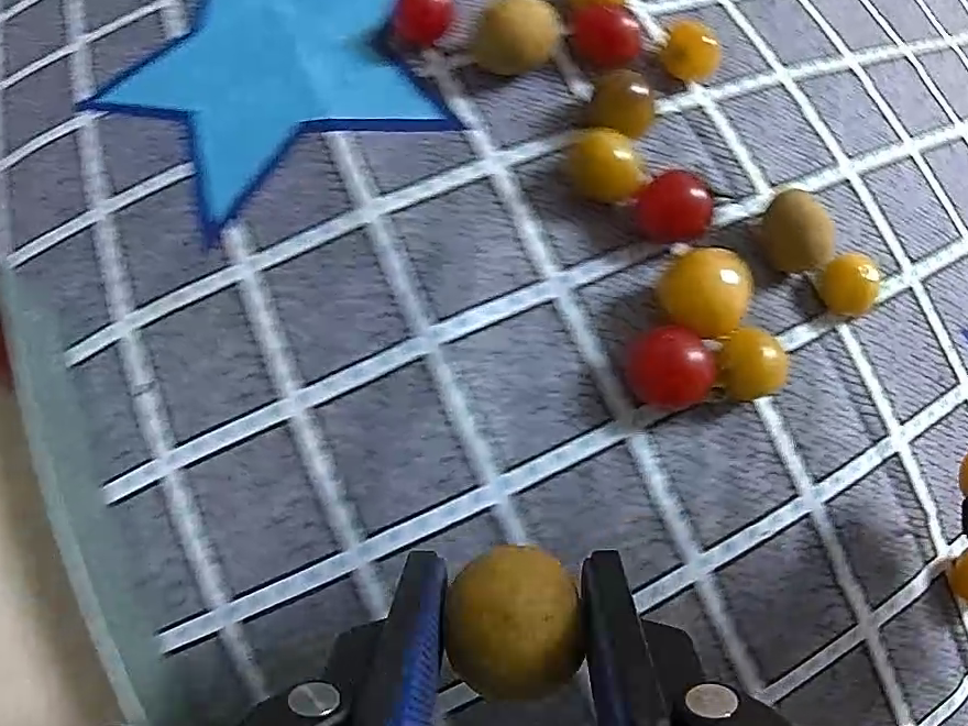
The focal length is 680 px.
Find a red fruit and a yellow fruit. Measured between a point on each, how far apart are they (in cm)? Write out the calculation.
Red fruit: at (670, 367), depth ≈ 16.5 cm
Yellow fruit: at (706, 288), depth ≈ 16.7 cm
Offset across the image ≈ 2.3 cm
Depth offset = 16.7 - 16.5 = 0.2 cm
Distance = √(offset across the image² + depth offset²) = √(2.3² + 0.2²) = 2.3 cm
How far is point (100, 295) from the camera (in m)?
0.171
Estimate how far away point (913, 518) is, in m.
0.178
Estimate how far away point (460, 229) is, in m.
0.185
